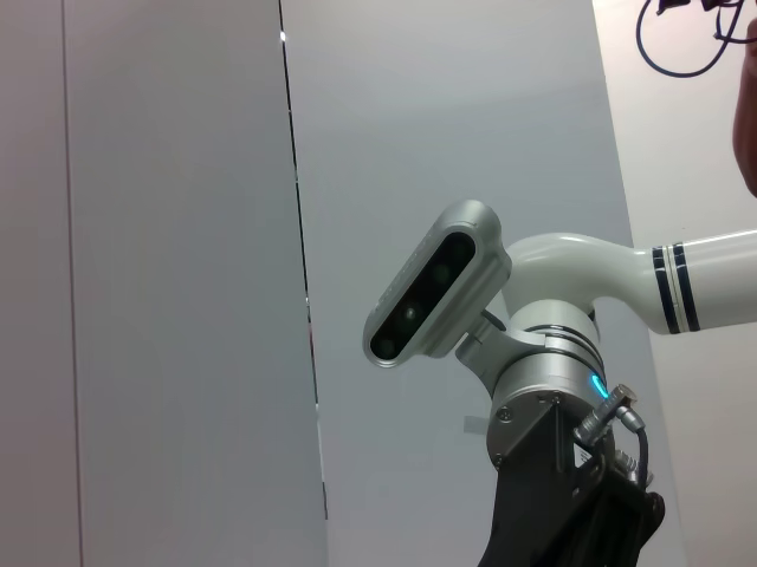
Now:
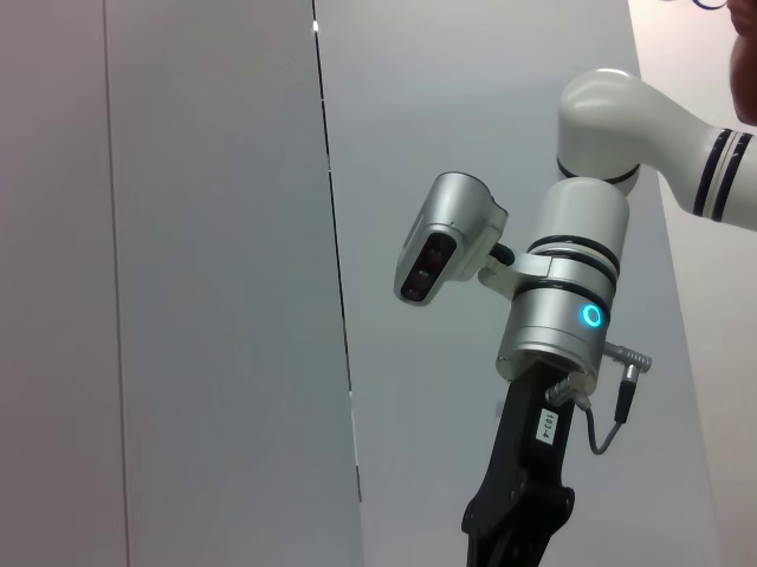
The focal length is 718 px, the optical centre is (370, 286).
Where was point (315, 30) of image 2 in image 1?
[282, 40]
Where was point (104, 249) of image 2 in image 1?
[63, 257]
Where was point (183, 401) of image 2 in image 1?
[145, 415]
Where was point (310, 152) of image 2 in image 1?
[277, 162]
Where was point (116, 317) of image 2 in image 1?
[75, 328]
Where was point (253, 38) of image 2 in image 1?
[220, 45]
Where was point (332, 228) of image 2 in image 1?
[300, 239]
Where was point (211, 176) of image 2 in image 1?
[175, 184]
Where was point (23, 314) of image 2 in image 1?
out of view
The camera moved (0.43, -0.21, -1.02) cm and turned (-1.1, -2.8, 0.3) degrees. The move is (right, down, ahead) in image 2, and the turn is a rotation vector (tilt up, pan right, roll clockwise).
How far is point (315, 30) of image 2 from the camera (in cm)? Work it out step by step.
Match in image 1: (282, 40)
Lens distortion: small
With the camera's turn undone = (282, 40) rotated by (1.1, 2.8, -0.3) degrees = (316, 26)
Disparity in y = 26 - 30 = -4 px, too small to triangulate
Depth by eye: about 101.7 cm
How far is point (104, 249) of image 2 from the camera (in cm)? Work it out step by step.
Match in image 1: (63, 257)
Lens distortion: small
With the camera's turn undone = (63, 257) rotated by (1.1, 2.8, -0.3) degrees = (103, 245)
Disparity in y = 245 - 249 = -4 px, too small to triangulate
Depth by eye: about 56.6 cm
